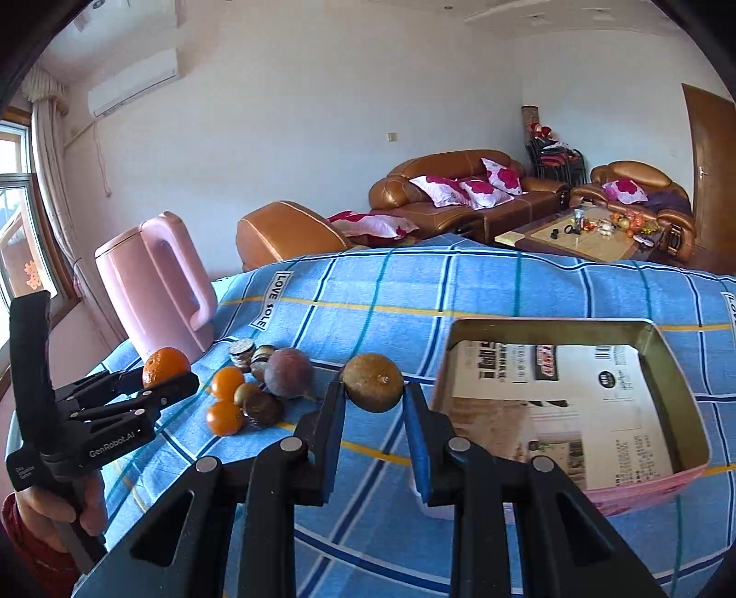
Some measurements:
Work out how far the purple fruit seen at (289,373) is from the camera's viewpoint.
The camera is 23.4 cm from the purple fruit seen at (289,373).
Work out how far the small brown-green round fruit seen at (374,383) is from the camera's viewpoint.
The camera is 11.6 cm from the small brown-green round fruit seen at (374,383).
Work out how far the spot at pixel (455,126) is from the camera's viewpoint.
The camera is 253.3 cm from the spot at pixel (455,126).
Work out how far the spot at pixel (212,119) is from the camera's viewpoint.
The camera is 153.7 cm from the spot at pixel (212,119).
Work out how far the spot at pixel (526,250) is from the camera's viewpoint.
The camera is 118.2 cm from the spot at pixel (526,250).
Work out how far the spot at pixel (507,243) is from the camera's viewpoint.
The camera is 130.1 cm from the spot at pixel (507,243).
